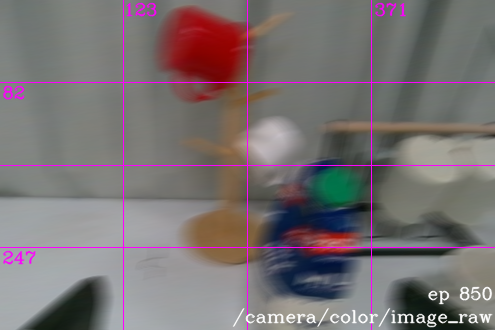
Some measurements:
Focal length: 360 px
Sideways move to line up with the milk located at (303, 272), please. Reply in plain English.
Estimate: 6.6 cm right.
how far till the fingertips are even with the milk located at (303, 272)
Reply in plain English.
14.3 cm along the approach axis.
